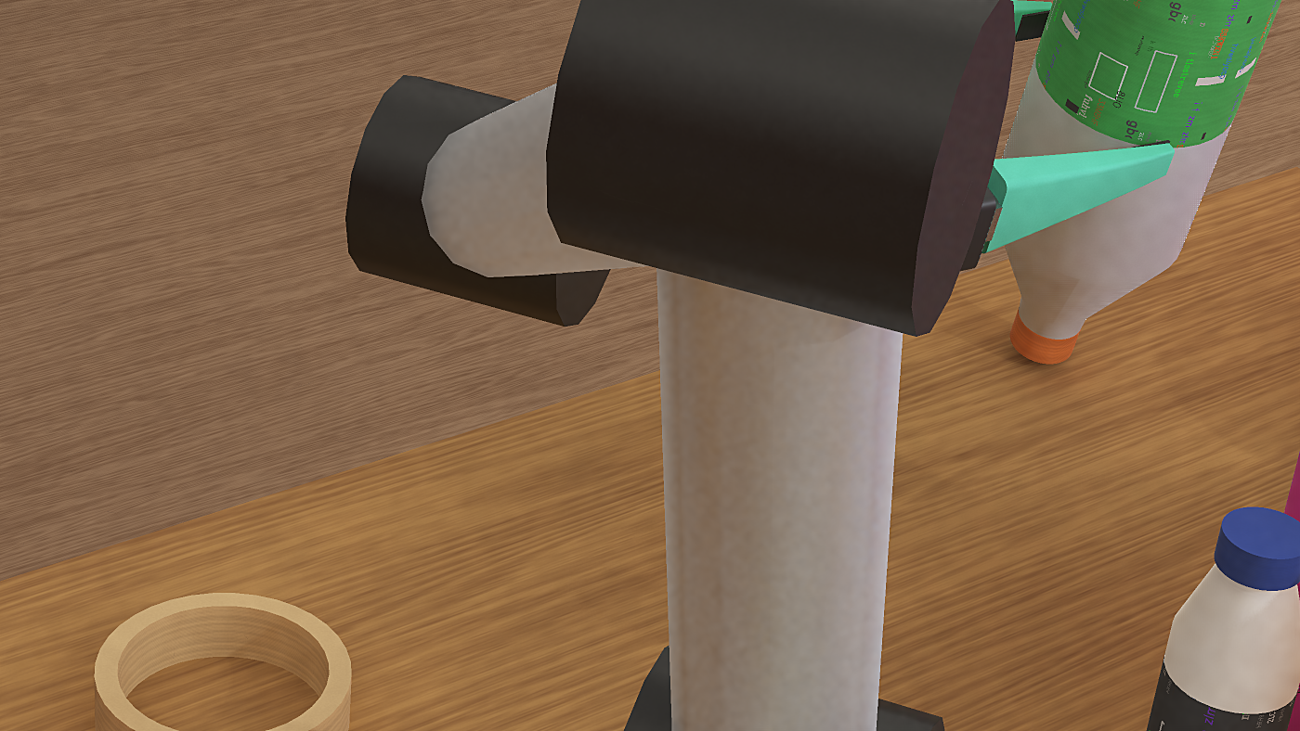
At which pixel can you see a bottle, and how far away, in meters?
(1118,104), 1.157 meters

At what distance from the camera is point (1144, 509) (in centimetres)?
121.0

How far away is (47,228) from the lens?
103.60 inches

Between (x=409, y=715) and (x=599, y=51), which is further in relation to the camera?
(x=409, y=715)

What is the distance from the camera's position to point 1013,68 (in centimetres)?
312.7

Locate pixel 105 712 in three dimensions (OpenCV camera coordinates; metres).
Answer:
(-0.193, 0.123, 1.001)

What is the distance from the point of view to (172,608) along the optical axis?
1.05 m

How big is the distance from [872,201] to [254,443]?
5.925 feet

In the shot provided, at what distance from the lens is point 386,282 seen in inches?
102.58

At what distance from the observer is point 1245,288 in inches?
54.51

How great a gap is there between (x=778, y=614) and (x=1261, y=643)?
10.59 inches

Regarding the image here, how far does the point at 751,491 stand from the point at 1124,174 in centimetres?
49.1

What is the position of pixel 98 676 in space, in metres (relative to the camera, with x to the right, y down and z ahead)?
(-0.198, 0.112, 1.012)

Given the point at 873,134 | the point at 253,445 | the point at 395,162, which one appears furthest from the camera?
the point at 253,445

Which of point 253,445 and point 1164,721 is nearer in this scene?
point 1164,721

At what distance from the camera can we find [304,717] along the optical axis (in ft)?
3.29

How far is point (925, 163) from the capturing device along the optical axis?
23.31 inches

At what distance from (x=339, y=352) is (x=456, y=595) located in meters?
1.40
